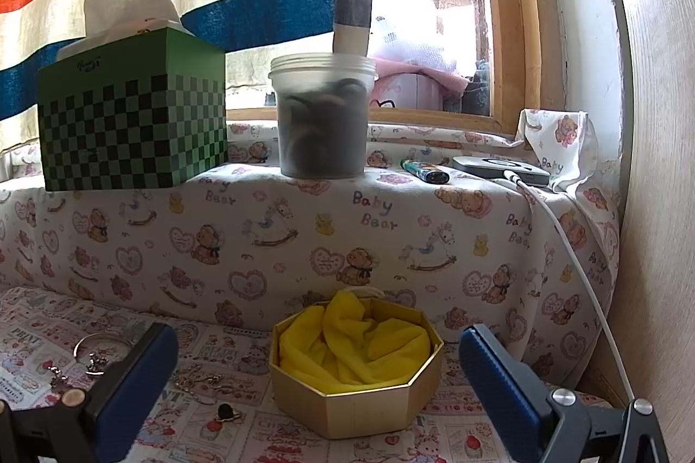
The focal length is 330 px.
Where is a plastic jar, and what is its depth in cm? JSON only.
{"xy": [323, 92], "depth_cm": 24.7}
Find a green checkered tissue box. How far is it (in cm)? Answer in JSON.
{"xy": [130, 112], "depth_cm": 22.5}
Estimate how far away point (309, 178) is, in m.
0.269
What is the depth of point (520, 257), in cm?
25.0
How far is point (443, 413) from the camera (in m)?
0.198
